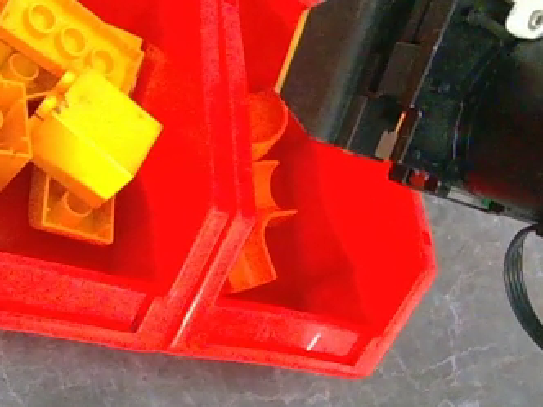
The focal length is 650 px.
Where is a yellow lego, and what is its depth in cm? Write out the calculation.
Location: (94, 136)
Edge pixels: (44, 100), (135, 174)
Apparent size = √((135 - 44)² + (174 - 100)²) = 117 px
Physical size ≈ 4.3 cm
Distance from the camera = focal length · physical size / apparent size = 650 · 4.3 / 117 = 23.9 cm
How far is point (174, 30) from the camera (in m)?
0.282
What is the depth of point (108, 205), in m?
0.271
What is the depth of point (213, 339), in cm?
26.5
